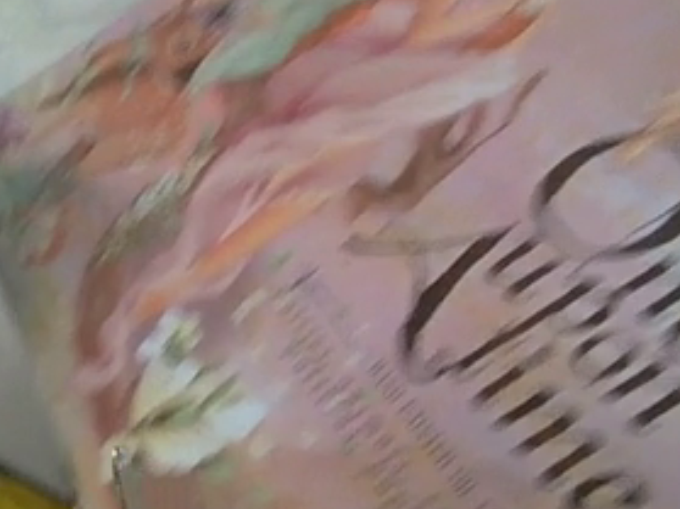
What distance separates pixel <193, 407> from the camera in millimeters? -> about 177 mm
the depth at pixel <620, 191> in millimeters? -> about 176 mm
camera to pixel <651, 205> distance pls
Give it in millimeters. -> about 172 mm
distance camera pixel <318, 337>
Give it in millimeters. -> about 178 mm
